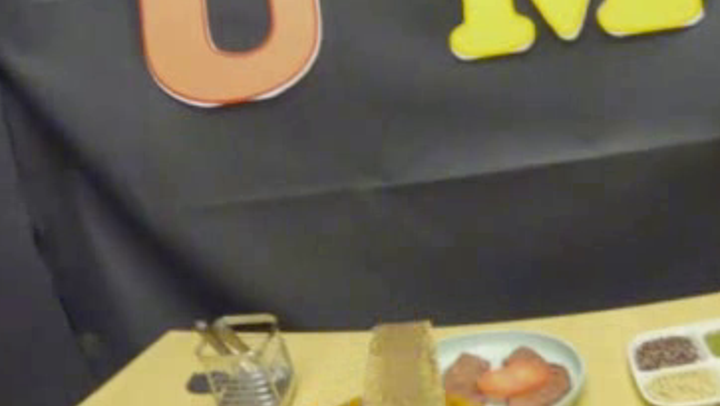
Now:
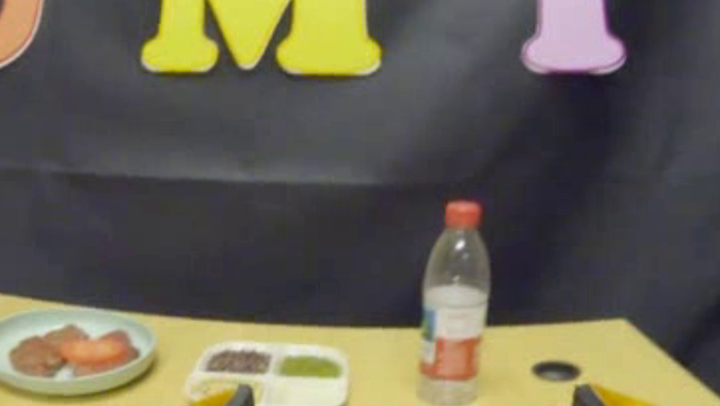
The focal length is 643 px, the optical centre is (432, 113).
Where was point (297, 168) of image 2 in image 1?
[652, 134]
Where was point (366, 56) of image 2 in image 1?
[690, 6]
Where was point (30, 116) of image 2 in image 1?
[333, 133]
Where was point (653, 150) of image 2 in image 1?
out of view
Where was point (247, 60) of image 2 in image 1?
[567, 30]
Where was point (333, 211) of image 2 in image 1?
[694, 173]
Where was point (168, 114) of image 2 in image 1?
[490, 102]
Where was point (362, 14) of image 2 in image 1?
out of view
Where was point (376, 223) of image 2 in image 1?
out of view
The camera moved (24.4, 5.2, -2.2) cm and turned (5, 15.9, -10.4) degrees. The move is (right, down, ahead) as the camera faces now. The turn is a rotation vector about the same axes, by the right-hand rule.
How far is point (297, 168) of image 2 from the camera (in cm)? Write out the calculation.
In image 1: (652, 134)
Lens distortion: too large to triangulate
Depth by eye ≈ 93.2 cm
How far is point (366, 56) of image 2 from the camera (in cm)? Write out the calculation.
In image 1: (690, 6)
Lens distortion: too large to triangulate
Depth by eye ≈ 95.1 cm
